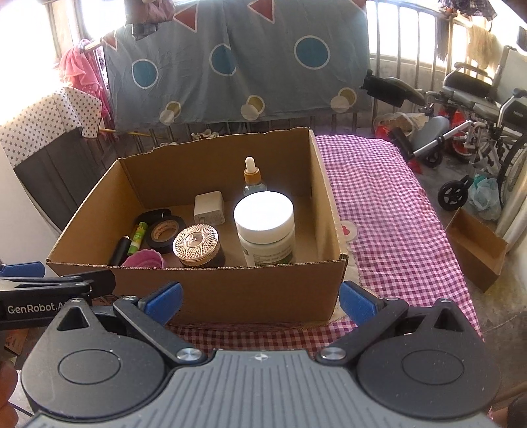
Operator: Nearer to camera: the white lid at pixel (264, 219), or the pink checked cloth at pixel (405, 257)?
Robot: The white lid is nearer the lens.
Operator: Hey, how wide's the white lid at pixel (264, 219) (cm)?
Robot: I'd say 4.7 centimetres.
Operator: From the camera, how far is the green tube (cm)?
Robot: The depth is 34.5 centimetres.
